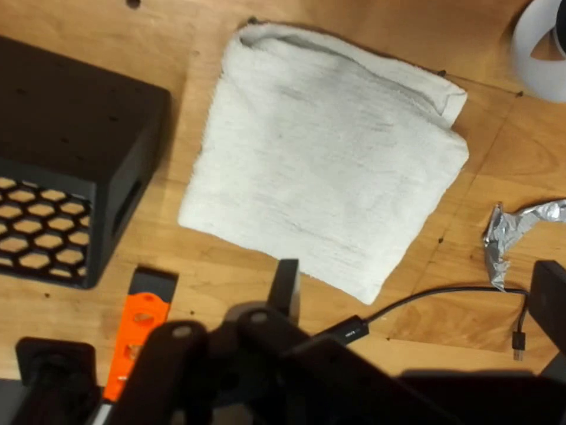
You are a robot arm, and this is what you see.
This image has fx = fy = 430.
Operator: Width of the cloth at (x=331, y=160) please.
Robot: 20.1 cm
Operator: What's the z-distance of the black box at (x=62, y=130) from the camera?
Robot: 23.0 cm
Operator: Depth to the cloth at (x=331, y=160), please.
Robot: 35.1 cm
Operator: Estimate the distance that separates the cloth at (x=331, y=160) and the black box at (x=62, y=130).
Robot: 18.7 cm
